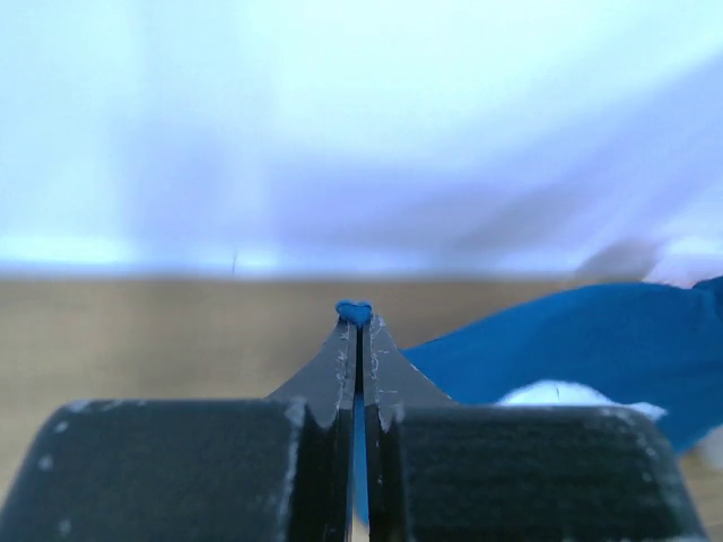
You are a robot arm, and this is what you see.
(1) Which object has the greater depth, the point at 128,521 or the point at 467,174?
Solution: the point at 467,174
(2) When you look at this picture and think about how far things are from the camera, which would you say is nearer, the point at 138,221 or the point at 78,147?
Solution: the point at 78,147
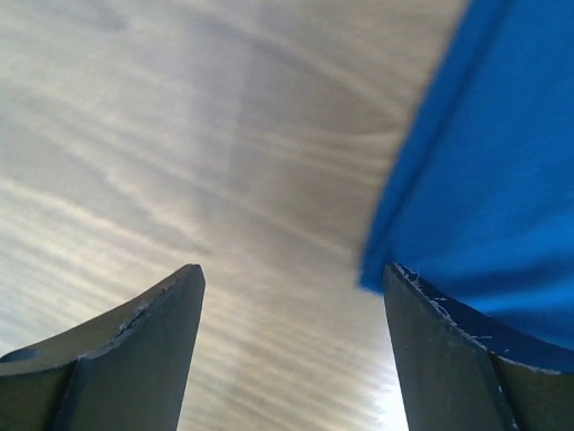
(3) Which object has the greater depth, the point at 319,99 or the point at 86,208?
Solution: the point at 86,208
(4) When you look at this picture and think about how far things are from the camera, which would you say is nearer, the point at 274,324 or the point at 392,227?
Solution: the point at 392,227
